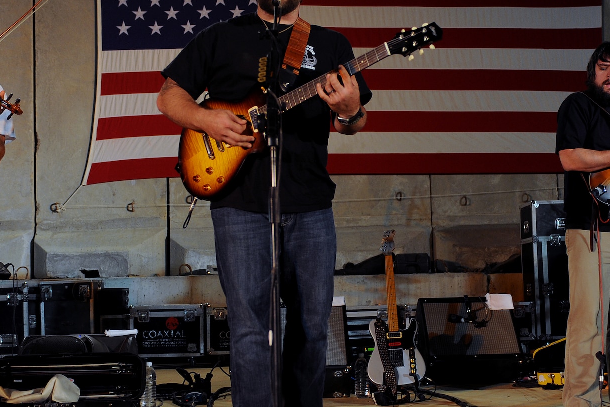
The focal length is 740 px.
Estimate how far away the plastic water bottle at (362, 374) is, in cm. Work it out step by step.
Edge pixels: (361, 354), (363, 398)
True size: about 32.4 cm
Size in pixels = sqrt((363 - 361)^2 + (398 - 354)^2) = 44 px
Distance from the camera = focal length * true size / size in pixels = 740 * 32.4 / 44 = 544.9 cm
